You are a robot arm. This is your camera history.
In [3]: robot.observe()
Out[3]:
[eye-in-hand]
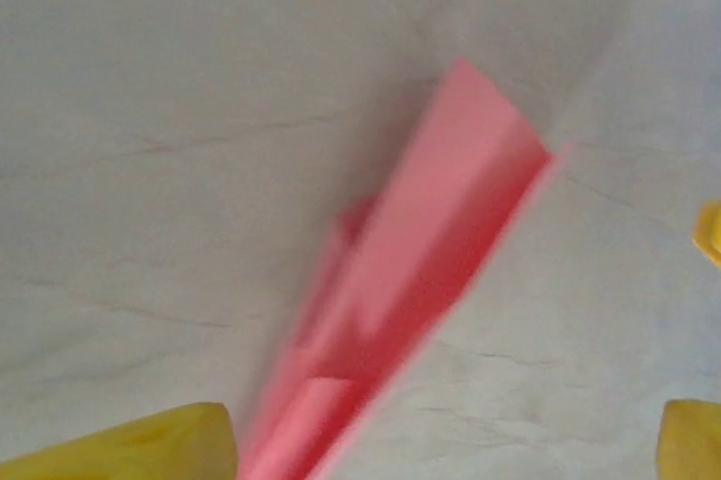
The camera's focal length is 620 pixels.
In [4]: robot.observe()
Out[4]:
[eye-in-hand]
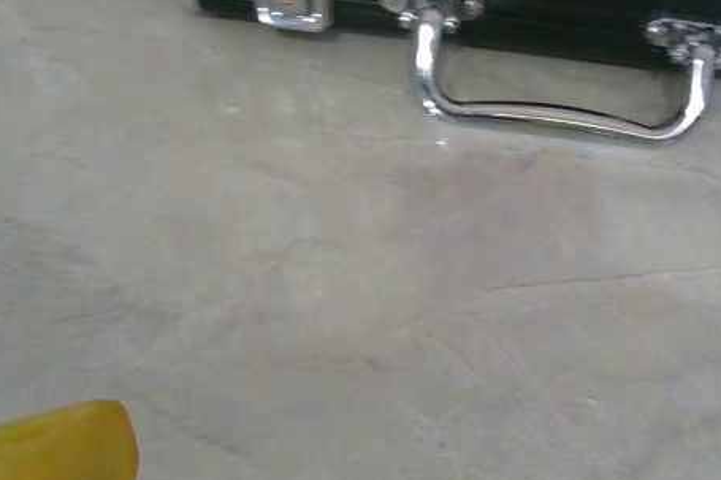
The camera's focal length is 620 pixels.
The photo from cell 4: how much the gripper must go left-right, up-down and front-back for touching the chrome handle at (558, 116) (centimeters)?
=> Right by 4.1 cm, up by 0.3 cm and forward by 14.2 cm.
